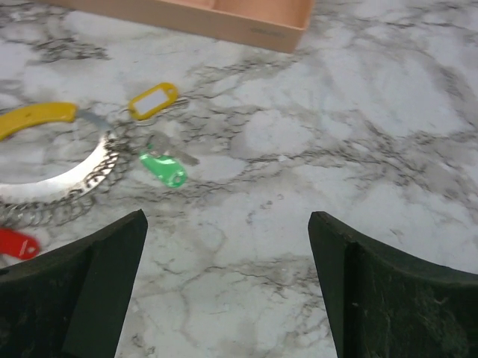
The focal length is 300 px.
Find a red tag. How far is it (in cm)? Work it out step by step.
Position in the image: (17, 245)
Endpoints: (14, 256), (21, 233)
Span in the image = √((21 − 14)² + (256 − 233)²) = 24 px
True span ≈ 2.0 cm
Distance = focal length × true span ÷ span in the image = 300 × 2.0 ÷ 24 = 25.0 cm
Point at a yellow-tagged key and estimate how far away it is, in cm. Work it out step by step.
Position in the image: (161, 96)
Endpoints: (130, 114), (175, 88)
Span in the image = √((175 − 130)² + (114 − 88)²) = 52 px
True span ≈ 4.8 cm
Distance = focal length × true span ÷ span in the image = 300 × 4.8 ÷ 52 = 27.7 cm
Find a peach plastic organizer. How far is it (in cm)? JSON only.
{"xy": [267, 24], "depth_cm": 24.8}
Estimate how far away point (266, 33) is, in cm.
26.2
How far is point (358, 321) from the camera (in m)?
0.092
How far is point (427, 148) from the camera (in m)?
0.297
